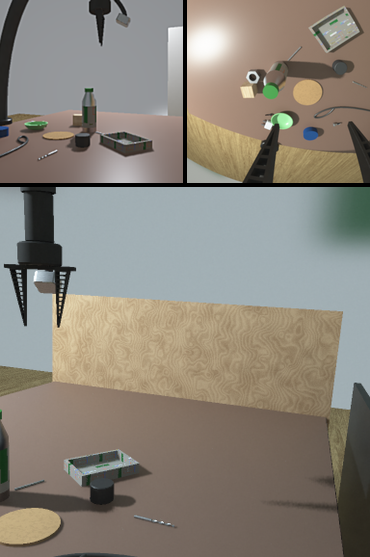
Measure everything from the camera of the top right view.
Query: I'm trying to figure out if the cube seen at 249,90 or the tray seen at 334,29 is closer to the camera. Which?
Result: The tray is the nearer one.
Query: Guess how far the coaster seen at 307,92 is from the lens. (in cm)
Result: Close to 37.5 cm.
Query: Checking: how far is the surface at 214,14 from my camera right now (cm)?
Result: About 29.2 cm from the camera.
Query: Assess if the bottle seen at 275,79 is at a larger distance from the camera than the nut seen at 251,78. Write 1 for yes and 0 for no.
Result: 0
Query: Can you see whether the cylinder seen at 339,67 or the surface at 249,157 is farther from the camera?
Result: I think the surface at 249,157.
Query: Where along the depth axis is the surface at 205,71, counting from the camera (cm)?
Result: Roughly 39.4 cm.
